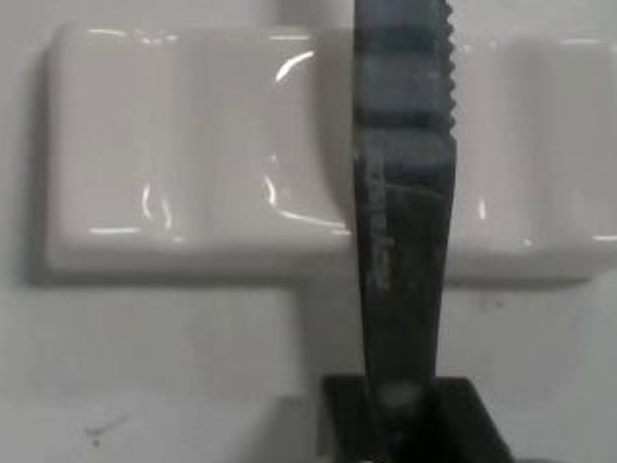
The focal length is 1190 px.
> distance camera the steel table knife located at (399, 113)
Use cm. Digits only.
19
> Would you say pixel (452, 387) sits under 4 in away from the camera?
No
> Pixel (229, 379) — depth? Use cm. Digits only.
21
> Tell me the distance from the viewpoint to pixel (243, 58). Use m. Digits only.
0.20
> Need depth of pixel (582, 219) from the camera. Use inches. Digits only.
8
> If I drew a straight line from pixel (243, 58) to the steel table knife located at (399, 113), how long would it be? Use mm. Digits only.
31
